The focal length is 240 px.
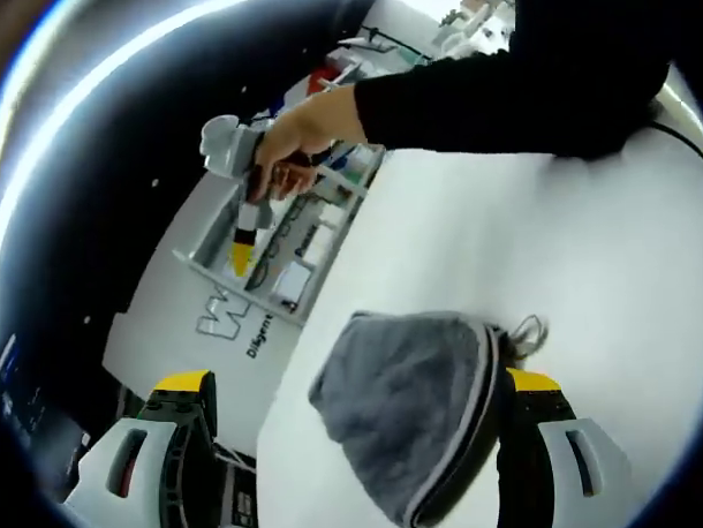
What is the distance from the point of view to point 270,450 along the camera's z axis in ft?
2.182

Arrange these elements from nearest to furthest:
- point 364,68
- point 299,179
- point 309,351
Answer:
point 299,179
point 309,351
point 364,68

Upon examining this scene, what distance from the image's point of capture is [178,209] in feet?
8.215

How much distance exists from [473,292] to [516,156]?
21.6 cm

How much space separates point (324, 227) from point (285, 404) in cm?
212.6

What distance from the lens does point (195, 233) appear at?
252.7 cm

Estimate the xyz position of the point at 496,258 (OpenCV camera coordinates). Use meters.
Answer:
(0.166, -0.006, 0.247)

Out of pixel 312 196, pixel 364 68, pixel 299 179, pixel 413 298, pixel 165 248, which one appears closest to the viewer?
pixel 299 179

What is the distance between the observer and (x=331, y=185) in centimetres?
325.4

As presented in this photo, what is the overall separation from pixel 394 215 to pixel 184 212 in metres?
2.921

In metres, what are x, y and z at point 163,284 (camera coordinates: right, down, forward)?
(-2.204, 0.227, 2.239)

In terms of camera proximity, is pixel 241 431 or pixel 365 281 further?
pixel 241 431

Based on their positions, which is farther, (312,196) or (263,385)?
(312,196)

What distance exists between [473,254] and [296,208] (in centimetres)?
296.2

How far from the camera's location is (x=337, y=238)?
7.870 feet

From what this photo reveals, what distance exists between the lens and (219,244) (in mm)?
2549

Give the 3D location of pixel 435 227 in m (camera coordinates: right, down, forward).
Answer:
(0.153, -0.067, 0.430)

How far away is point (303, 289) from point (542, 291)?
239.1 cm

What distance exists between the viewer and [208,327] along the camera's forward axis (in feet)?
7.636

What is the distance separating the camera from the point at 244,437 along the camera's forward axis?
2001 millimetres

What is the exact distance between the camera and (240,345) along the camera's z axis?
94.94 inches

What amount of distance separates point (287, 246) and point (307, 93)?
2.902 metres
